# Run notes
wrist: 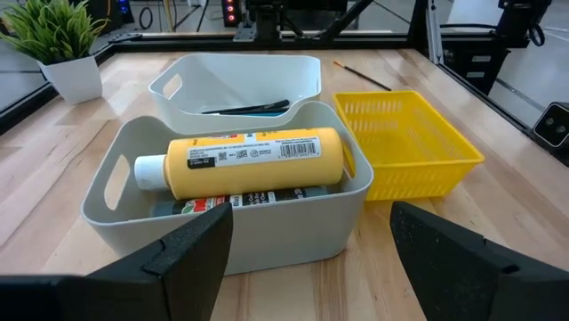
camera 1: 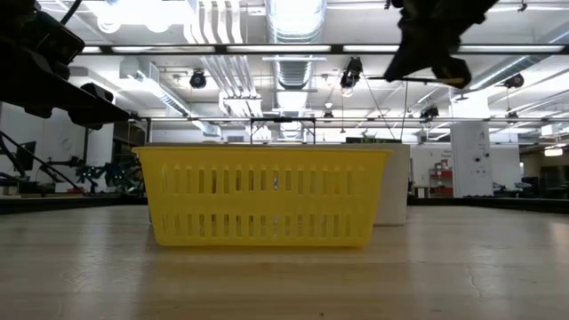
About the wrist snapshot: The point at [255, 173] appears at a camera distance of 22.2 cm.
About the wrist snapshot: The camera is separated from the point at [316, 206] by 19.0 cm.
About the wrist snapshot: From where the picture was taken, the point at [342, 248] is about 23.9 cm away.
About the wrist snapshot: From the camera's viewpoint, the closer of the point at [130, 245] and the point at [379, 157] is the point at [130, 245].
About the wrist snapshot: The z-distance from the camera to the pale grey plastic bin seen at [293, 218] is 19.4 cm.
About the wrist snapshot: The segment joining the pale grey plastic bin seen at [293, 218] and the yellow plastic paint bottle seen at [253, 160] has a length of 5.5 cm.
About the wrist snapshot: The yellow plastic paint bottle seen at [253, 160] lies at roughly 22.0 cm from the camera.
